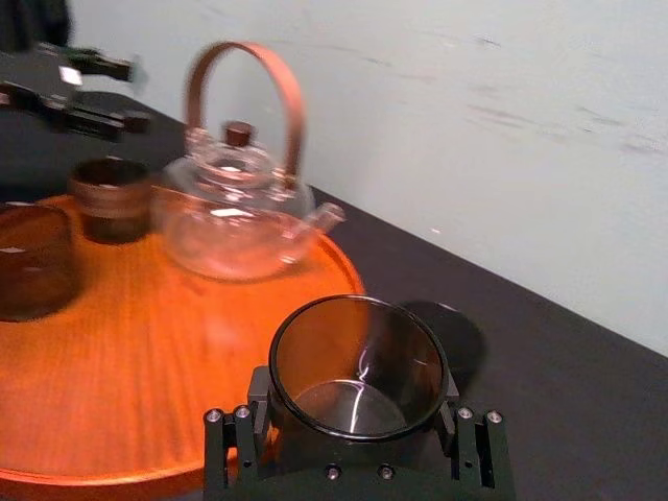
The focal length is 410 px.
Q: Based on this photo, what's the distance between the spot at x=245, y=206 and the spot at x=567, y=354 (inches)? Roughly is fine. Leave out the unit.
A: 12
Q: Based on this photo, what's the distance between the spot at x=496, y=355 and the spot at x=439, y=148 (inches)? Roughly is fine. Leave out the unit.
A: 9
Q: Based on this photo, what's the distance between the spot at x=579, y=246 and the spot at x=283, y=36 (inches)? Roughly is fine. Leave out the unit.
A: 17
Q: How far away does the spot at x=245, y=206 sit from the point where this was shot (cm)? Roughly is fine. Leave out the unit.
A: 33
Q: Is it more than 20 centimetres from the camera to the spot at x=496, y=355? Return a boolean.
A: True
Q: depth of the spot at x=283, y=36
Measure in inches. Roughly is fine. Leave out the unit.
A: 21
